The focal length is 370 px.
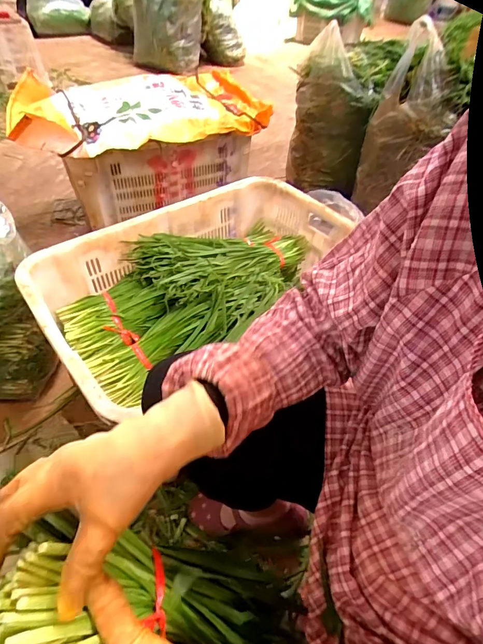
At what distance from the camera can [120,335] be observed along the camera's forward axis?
778 millimetres

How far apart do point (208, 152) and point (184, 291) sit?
67.9 cm

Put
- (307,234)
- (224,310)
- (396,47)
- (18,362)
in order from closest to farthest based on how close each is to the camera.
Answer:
1. (224,310)
2. (18,362)
3. (307,234)
4. (396,47)

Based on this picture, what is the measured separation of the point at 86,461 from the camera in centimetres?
26.9

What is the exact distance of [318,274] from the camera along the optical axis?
1.252 ft

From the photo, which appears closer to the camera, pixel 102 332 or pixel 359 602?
pixel 359 602

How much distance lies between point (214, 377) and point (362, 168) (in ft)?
3.925

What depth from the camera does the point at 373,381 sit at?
35.8cm

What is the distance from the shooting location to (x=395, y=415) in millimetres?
320

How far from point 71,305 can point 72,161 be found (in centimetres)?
47.3

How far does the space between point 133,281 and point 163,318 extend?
0.148 metres

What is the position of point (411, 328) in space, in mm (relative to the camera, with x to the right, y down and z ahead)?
(124, 5, 275)

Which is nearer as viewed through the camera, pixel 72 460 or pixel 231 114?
pixel 72 460

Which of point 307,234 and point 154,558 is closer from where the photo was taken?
point 154,558

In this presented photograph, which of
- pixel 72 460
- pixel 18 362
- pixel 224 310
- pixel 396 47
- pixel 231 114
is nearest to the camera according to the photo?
pixel 72 460

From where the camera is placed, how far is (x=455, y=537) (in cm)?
25.2

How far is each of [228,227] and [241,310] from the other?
37.1 centimetres

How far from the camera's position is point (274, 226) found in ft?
3.462

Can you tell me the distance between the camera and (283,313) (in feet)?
1.274

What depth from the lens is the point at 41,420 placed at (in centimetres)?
89.4

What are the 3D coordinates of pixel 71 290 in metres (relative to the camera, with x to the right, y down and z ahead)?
(-0.375, -0.070, 0.827)

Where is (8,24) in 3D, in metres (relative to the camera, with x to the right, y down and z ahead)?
(-1.265, -1.616, 2.033)

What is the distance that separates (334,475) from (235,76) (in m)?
2.577
